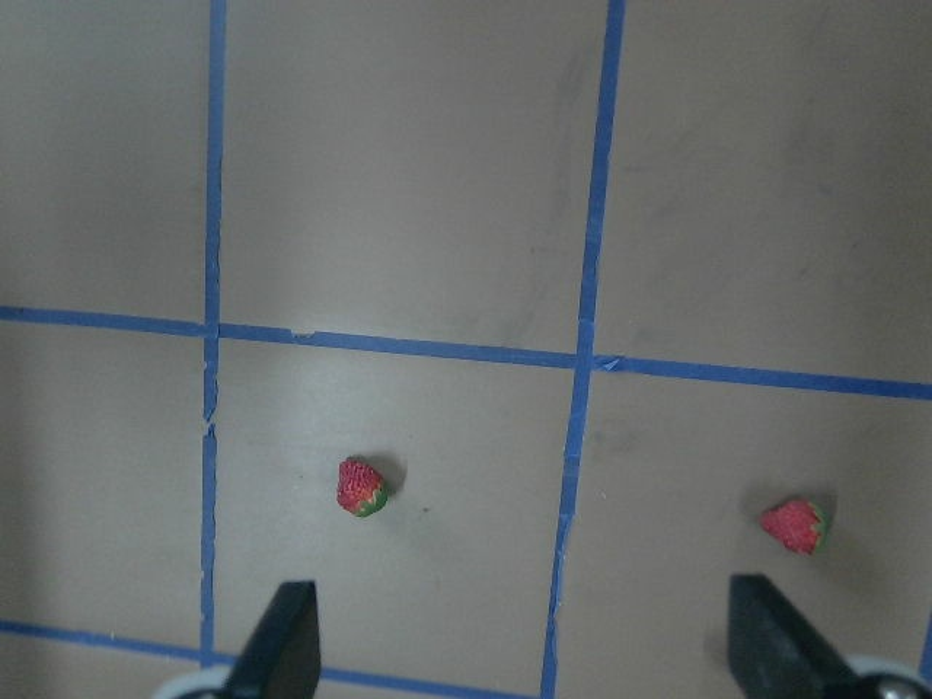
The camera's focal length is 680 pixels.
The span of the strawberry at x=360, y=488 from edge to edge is 3.0 cm.
